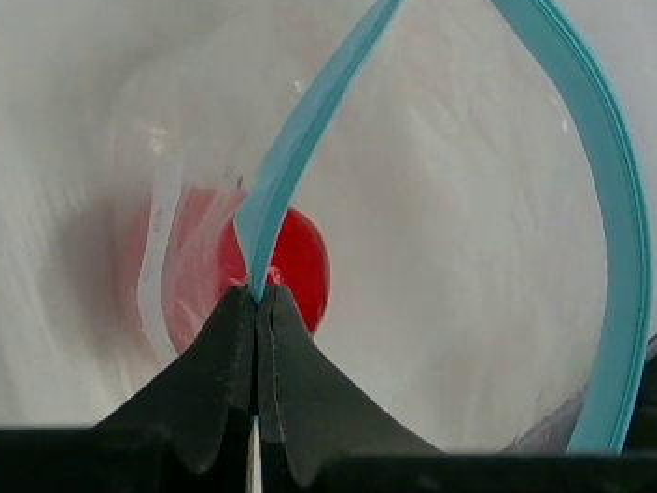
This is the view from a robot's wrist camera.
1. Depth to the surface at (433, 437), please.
about 40 cm
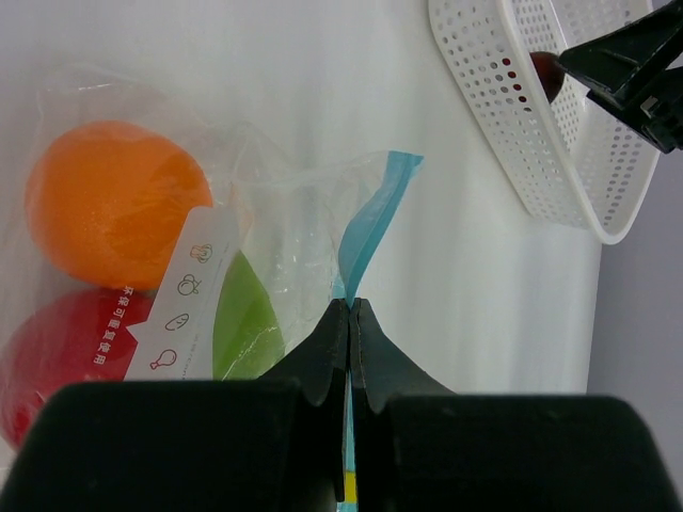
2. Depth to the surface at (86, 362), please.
about 18 cm
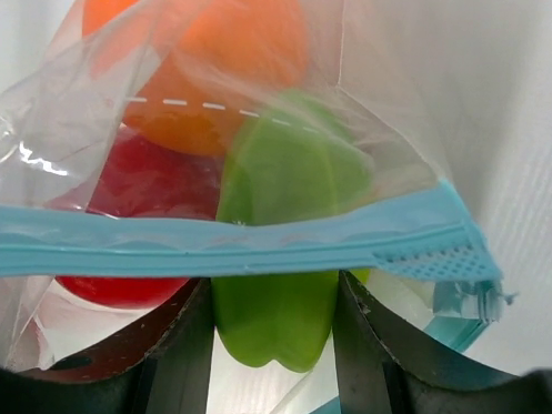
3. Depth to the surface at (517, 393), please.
about 4 cm
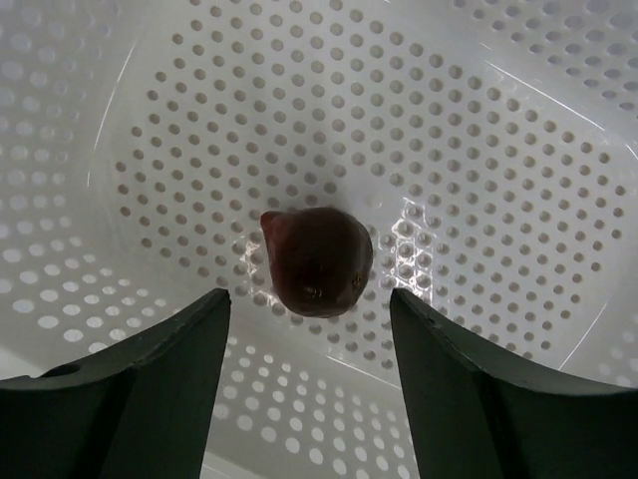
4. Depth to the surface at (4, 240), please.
about 17 cm
